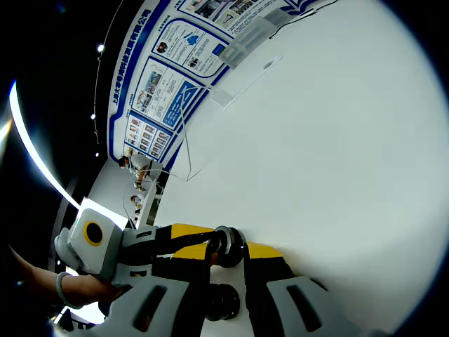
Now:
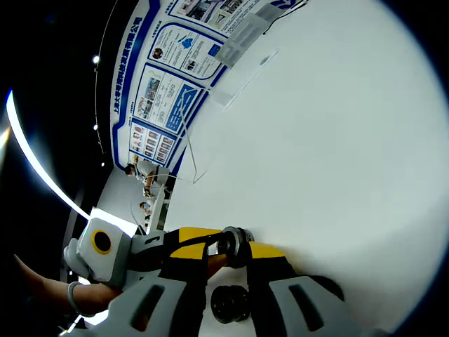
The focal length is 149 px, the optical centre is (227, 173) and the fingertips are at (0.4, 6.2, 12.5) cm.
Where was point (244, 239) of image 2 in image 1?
[237, 239]
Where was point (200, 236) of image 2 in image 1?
[192, 234]
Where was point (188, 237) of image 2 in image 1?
[180, 234]
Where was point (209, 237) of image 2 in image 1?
[201, 235]
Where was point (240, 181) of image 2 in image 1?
[234, 182]
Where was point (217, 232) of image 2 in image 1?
[209, 230]
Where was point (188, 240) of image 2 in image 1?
[180, 237]
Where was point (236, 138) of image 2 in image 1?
[232, 139]
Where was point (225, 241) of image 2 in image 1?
[217, 240]
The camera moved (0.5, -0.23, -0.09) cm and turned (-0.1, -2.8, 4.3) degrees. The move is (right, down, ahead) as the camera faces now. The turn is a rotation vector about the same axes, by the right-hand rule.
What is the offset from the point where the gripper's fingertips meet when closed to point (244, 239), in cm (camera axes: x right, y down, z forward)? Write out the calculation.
Same point in image 1: (237, 239)
Lens distortion: small
Without the rotation = (237, 239) rotated by (0.1, 2.8, -4.3) degrees = (249, 238)
Shift in x = 249 - 244 = 5 px, too small to triangulate
Depth ≈ 12.5 cm
Right of the camera ≈ 1.6 cm
Down from the camera ≈ 5.9 cm
Offset = (right, down, depth) - fingertips = (1.6, 5.9, 12.5) - (0.4, 6.2, 12.5) = (1.2, -0.3, 0.0) cm
Is that point where the fingertips would close? yes
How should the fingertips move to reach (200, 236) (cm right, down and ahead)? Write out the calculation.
Same point in image 1: (192, 234)
Lens distortion: small
Without the rotation = (192, 234) rotated by (0.1, 2.8, -4.3) degrees = (204, 235)
Shift in x = 204 - 200 = 4 px, too small to triangulate
Depth ≈ 13.8 cm
Right of the camera ≈ -2.7 cm
Down from the camera ≈ 6.3 cm
Offset = (right, down, depth) - fingertips = (-2.7, 6.3, 13.8) - (0.4, 6.2, 12.5) = (-3.1, 0.1, 1.3) cm
Is that point where the fingertips would close? maybe
